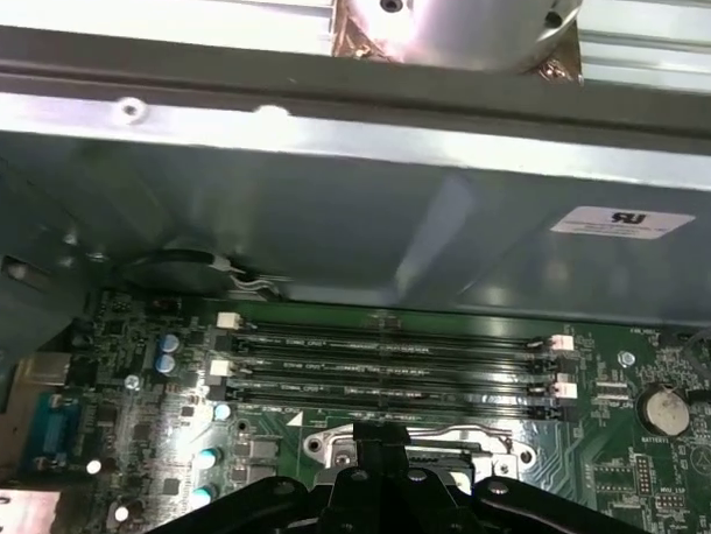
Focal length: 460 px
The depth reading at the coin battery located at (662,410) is 0.21 meters.
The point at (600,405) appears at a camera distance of 0.22 meters.
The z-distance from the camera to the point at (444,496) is 0.10 meters.
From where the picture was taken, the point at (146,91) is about 0.08 meters away.
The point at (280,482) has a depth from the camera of 0.11 meters.
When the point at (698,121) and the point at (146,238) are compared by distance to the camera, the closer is the point at (698,121).
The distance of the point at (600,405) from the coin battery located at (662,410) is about 0.03 meters.
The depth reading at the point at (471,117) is 0.08 meters.
